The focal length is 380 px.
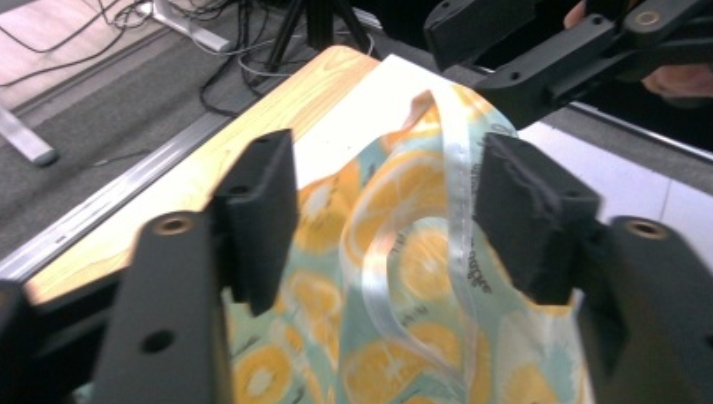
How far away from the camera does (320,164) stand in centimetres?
44.1

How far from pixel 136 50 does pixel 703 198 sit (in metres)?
1.824

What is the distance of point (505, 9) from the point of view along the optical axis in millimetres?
179

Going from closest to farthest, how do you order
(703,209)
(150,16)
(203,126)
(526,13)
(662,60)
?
(662,60) → (526,13) → (703,209) → (203,126) → (150,16)

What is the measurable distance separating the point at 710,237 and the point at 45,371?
0.556 m

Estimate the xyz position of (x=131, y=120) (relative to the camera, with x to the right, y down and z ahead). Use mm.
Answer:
(-779, -282, 1329)

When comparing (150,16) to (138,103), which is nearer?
(138,103)

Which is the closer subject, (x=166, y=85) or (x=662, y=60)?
(x=662, y=60)

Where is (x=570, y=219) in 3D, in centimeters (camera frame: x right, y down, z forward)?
(4.3, 0.4, 7.6)

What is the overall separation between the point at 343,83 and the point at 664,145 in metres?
1.363

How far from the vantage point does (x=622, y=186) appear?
0.443m

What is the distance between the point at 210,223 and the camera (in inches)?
3.15

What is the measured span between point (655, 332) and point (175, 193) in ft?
1.478

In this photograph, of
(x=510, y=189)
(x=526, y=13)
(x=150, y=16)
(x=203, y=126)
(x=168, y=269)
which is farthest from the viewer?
(x=150, y=16)

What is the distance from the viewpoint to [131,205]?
1.375 feet

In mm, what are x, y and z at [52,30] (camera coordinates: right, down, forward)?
(-1253, -706, 1578)

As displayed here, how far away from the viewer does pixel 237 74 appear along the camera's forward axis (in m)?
1.504

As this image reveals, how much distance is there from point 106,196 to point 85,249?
0.891 meters

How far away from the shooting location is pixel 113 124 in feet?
4.319

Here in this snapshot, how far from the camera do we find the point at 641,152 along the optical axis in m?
1.330

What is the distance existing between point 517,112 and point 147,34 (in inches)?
74.03

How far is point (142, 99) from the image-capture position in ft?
4.574

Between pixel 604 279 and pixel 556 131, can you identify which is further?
pixel 556 131
